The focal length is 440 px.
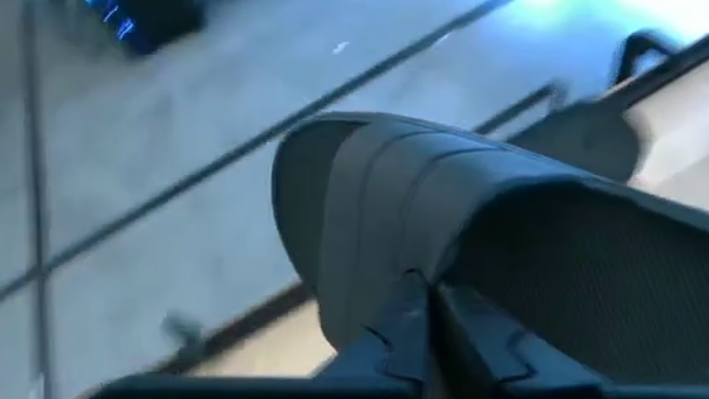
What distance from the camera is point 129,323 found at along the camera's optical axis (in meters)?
1.62

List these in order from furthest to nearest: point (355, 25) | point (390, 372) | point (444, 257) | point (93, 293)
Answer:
point (355, 25)
point (93, 293)
point (444, 257)
point (390, 372)

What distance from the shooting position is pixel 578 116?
333mm

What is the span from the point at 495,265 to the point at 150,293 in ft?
5.77

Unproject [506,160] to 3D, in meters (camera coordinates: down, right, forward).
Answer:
(-0.011, 0.041, 0.118)

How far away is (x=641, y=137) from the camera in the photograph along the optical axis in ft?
1.02

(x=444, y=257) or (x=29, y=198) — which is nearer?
(x=444, y=257)

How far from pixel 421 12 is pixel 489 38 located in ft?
1.34

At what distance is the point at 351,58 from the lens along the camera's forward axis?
2.14m

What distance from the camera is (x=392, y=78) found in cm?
198.3

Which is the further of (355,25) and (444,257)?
(355,25)

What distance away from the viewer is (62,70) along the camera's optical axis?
2817mm

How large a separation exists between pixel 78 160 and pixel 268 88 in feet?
3.32

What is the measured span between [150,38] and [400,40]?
153.8cm

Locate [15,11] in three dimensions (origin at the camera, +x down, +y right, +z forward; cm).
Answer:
(-139.6, -251.7, 347.5)

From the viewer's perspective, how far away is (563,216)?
13.4 centimetres

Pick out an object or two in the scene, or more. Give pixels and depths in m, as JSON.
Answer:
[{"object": "black slide", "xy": [512, 241], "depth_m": 0.136}]

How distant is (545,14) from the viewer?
77.47 inches
